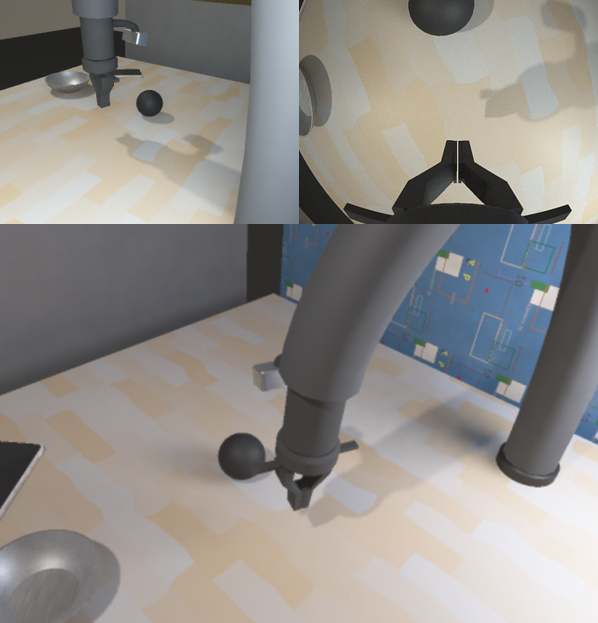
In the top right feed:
The alignment correction needed for the ball in the gripper's own frame is 0.013 m to the left and 0.123 m up.
Looking down the gripper's axis, the fingertips are behind the ball by 0.012 m.
